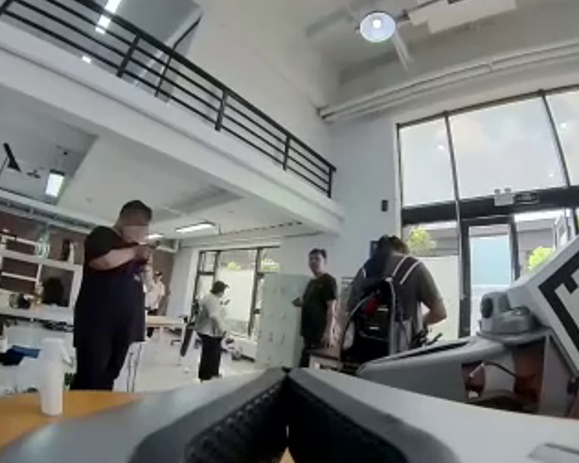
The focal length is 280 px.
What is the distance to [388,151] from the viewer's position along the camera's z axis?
4.656 meters

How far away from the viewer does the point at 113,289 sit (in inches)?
57.94

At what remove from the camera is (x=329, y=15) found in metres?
3.975

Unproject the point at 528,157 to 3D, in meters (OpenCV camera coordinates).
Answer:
(3.547, -1.124, 3.325)

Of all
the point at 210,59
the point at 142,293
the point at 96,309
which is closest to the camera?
the point at 96,309

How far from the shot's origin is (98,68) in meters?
1.868

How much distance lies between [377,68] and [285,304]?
472.8 centimetres

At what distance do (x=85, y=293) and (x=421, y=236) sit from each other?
4.344 metres

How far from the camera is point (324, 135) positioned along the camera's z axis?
529.5 centimetres

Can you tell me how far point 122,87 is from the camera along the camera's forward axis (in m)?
2.038

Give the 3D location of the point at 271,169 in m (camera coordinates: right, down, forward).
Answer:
(-0.233, -0.787, 3.483)

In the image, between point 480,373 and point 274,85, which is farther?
point 274,85

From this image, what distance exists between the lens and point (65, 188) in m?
3.739

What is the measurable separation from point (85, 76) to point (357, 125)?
4613mm

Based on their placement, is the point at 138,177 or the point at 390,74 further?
the point at 390,74

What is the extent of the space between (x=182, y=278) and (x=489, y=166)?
6374 mm

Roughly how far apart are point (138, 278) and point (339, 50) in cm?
515.2

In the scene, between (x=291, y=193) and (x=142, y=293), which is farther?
(x=291, y=193)

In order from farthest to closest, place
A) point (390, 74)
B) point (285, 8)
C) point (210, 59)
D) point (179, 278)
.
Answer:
point (179, 278) → point (390, 74) → point (285, 8) → point (210, 59)

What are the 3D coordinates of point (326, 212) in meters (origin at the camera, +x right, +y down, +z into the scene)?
(0.611, -0.323, 4.579)

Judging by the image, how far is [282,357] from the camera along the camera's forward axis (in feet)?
14.659

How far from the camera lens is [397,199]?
14.361ft

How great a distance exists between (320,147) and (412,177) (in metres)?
1.779
